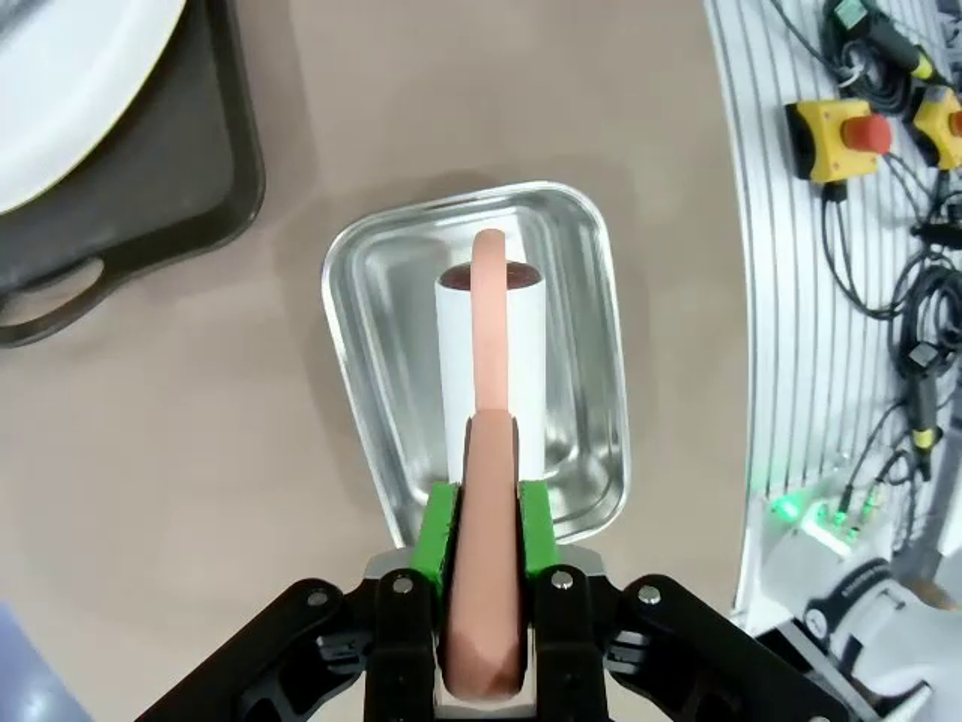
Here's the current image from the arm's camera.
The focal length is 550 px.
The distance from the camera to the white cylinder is 20.1 cm.
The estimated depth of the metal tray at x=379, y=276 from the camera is 27.5 cm.
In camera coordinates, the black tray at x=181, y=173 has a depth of 23.7 cm.
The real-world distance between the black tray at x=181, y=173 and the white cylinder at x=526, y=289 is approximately 18.7 cm.
